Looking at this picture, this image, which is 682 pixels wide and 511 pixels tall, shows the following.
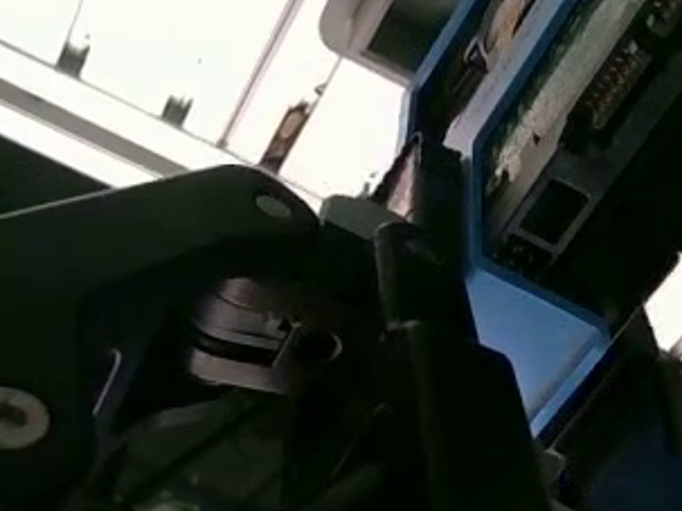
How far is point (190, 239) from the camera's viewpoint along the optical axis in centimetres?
10.1

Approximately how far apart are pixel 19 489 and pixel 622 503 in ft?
0.251

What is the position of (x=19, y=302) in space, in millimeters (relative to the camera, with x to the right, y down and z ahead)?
(-29, 4, 84)

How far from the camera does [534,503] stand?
3.14 inches

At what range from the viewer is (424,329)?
0.321 ft

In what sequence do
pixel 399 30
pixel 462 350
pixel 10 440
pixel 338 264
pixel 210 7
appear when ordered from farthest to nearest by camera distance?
1. pixel 210 7
2. pixel 399 30
3. pixel 338 264
4. pixel 462 350
5. pixel 10 440

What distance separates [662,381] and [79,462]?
0.265 ft

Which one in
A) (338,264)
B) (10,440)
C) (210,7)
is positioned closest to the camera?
(10,440)

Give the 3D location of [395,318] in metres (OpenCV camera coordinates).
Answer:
(0.006, 0.007, 0.104)

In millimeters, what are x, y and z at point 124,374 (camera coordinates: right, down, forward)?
(-23, 13, 99)

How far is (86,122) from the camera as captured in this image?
0.354 meters

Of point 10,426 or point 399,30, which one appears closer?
point 10,426

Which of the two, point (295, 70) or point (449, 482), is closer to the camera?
point (449, 482)

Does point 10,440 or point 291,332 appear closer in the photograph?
point 10,440

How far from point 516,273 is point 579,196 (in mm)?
14

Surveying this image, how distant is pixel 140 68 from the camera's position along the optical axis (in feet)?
1.114

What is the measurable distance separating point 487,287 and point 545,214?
1.4cm

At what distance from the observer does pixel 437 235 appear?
129 mm

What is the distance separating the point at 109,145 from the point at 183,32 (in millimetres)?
56

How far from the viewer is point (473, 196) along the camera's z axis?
14.1 cm

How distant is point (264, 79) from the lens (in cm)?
33.9

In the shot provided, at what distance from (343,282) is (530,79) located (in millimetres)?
53

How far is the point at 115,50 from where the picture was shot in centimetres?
33.6
